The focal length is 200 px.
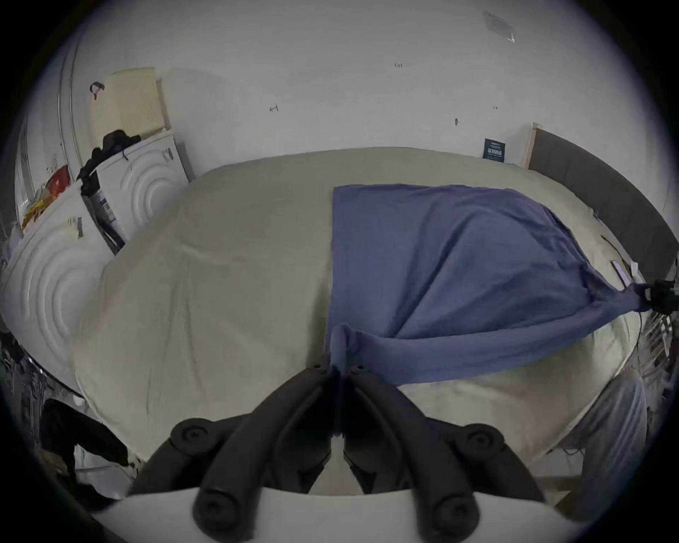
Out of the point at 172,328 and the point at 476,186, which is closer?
the point at 172,328

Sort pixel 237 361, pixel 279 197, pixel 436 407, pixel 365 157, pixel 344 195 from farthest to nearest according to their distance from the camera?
pixel 365 157 > pixel 279 197 > pixel 344 195 > pixel 237 361 > pixel 436 407

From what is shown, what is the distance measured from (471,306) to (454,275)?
0.138 ft

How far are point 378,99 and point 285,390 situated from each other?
115.2 centimetres

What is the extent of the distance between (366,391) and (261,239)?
12.43 inches

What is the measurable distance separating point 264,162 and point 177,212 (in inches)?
19.46

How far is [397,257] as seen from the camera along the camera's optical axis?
0.256m

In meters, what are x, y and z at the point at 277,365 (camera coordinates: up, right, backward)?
(-0.094, -0.062, -0.181)

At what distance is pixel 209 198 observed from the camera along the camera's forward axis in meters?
0.533

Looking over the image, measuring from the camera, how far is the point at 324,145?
36.59 inches

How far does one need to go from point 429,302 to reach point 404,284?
4.1 cm

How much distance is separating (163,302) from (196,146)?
117.3 cm

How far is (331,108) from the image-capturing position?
787mm

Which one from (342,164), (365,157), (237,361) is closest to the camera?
(237,361)

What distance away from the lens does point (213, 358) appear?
18.5 centimetres

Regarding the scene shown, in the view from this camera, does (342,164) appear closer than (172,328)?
No

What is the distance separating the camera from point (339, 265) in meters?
0.264

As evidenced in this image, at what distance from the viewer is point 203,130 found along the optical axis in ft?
2.598

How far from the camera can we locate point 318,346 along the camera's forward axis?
0.640 ft

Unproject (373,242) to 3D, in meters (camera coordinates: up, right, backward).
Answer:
(0.043, 0.049, -0.283)

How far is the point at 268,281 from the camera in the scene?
263mm

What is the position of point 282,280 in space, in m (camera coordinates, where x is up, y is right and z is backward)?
(-0.011, -0.076, -0.261)

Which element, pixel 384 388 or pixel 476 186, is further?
pixel 476 186
